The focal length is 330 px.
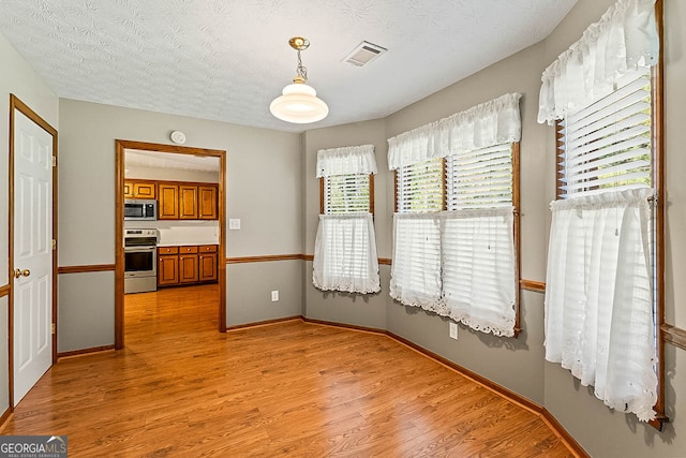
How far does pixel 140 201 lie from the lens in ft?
21.0

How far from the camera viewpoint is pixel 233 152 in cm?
398

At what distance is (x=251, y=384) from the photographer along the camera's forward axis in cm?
264

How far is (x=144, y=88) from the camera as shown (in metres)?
2.95

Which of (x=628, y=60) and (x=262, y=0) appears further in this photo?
(x=262, y=0)

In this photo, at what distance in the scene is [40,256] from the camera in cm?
271

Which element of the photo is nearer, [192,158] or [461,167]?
[461,167]

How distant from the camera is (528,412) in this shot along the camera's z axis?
223 centimetres

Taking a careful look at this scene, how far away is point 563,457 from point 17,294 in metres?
3.66

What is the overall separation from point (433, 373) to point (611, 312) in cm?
165

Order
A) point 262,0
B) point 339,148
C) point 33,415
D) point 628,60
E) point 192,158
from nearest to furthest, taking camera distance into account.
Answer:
1. point 628,60
2. point 262,0
3. point 33,415
4. point 339,148
5. point 192,158

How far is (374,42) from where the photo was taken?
7.24 feet

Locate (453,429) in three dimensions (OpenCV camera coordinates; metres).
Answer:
(0.69, 1.25, 2.05)

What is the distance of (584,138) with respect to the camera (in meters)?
1.84

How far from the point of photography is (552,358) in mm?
1924

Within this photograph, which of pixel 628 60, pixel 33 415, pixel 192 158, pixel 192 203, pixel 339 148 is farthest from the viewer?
pixel 192 203

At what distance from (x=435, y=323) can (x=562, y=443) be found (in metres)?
1.29

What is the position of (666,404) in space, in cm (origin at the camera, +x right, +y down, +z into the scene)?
(131, 71, 133)

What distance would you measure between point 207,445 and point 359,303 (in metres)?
2.29

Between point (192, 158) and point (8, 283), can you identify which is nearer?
point (8, 283)

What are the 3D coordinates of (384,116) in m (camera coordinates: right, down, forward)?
(0.47, -1.27, 3.72)

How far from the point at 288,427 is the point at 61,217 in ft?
9.61

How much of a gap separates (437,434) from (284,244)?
287 centimetres
